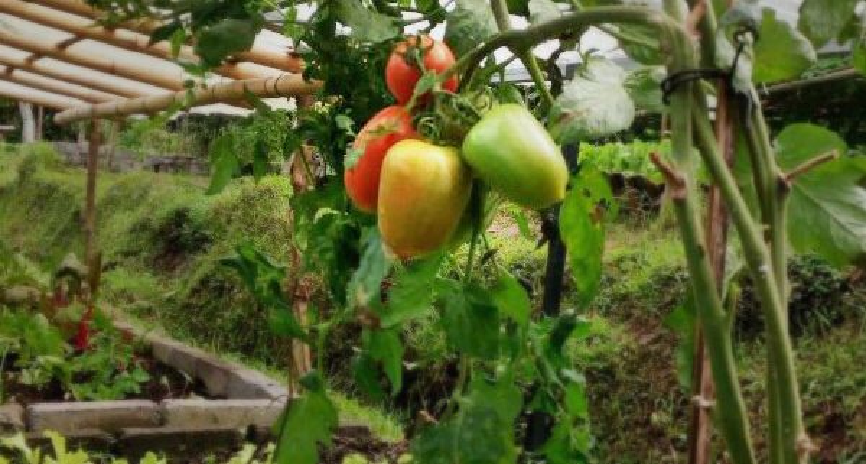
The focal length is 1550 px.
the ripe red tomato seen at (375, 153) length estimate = 7 cm
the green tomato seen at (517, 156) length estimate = 7 cm
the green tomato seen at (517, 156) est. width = 5 cm
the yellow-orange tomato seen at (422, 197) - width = 6 cm
